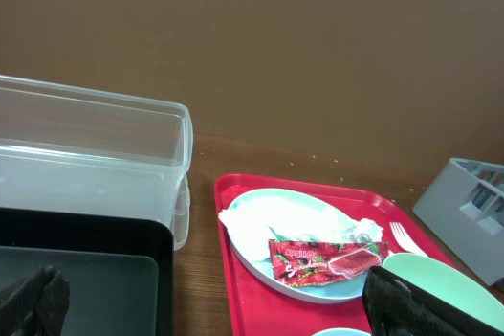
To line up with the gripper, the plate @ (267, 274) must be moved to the left in this image.
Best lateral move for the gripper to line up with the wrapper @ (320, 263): right.
